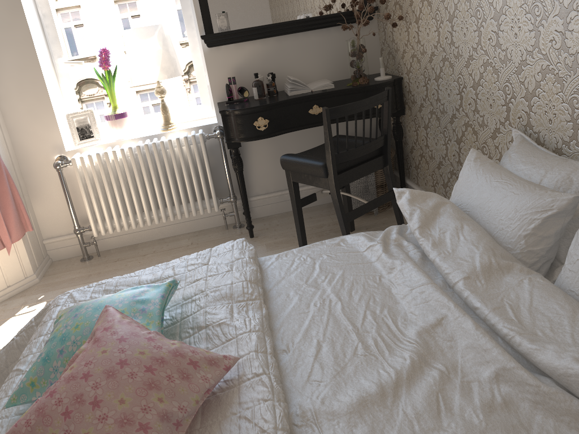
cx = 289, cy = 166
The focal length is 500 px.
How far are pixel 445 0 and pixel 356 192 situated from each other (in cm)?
127

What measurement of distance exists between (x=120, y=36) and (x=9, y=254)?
4.84ft

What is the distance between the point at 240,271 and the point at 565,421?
909mm

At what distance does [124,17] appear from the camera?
10.4 feet

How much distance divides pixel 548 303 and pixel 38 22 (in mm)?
3119

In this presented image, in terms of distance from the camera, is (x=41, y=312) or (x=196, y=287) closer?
(x=196, y=287)

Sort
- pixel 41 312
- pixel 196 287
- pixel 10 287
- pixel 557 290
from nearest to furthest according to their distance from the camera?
pixel 557 290
pixel 196 287
pixel 41 312
pixel 10 287

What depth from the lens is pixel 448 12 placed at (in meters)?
2.27

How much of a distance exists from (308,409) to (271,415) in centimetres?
10

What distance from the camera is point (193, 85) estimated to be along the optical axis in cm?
336

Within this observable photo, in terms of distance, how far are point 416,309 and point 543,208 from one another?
1.51 feet

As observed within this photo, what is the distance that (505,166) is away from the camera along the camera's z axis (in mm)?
1706

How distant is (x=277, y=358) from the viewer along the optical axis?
1217mm

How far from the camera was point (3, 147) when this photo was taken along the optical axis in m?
2.90

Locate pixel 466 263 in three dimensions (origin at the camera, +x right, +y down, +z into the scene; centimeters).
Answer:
(48, 26, 136)

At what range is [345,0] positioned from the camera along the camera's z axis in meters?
3.13

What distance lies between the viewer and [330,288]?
1.48 meters

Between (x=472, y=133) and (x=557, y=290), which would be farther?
(x=472, y=133)

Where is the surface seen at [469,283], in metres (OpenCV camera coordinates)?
(0.47, 0.30, 1.30)

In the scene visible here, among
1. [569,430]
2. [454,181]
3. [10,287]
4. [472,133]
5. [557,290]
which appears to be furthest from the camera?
[10,287]

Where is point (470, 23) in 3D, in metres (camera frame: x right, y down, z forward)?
(0.76, -0.60, 2.10)

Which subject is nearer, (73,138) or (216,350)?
(216,350)

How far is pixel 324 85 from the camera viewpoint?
117 inches
